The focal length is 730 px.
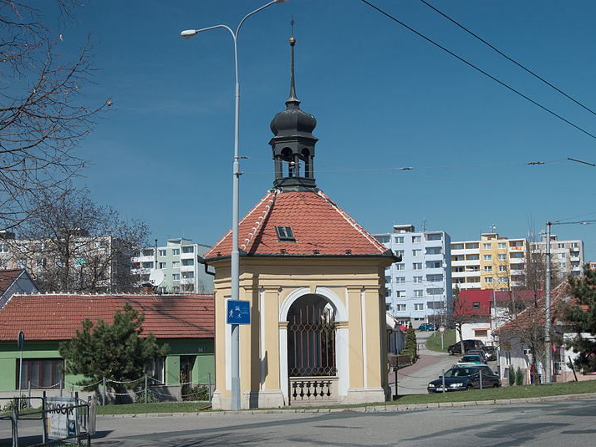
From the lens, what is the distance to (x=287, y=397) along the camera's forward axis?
21107 millimetres

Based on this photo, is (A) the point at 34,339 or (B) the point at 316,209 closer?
(B) the point at 316,209

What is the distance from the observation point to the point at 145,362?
85.5 ft

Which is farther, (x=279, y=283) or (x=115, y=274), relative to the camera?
(x=115, y=274)

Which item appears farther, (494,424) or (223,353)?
(223,353)

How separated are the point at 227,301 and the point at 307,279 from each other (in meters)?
2.92

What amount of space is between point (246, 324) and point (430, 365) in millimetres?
43460

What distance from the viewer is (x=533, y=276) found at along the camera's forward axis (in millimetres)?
44420

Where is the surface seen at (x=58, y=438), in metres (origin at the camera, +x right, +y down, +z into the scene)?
(-3.86, 3.46, 11.64)

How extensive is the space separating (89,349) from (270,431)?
13.1 m

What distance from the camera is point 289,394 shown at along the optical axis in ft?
69.6

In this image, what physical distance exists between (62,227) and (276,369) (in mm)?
27171

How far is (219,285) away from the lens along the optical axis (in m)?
22.1

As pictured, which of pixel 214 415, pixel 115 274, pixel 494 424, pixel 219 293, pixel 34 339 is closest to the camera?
pixel 494 424

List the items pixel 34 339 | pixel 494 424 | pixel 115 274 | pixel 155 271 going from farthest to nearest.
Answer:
pixel 115 274
pixel 155 271
pixel 34 339
pixel 494 424

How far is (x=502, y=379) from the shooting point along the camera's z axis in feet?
140

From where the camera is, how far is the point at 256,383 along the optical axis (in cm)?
2078

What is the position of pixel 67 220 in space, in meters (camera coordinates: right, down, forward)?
(-14.22, -0.15, 44.50)

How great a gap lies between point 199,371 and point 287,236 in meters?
11.4

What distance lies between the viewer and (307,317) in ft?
73.3

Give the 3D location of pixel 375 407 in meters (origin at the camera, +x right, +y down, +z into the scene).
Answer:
(2.03, 4.81, 19.04)

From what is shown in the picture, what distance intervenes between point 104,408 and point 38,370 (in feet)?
28.3

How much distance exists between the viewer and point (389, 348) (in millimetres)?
78377
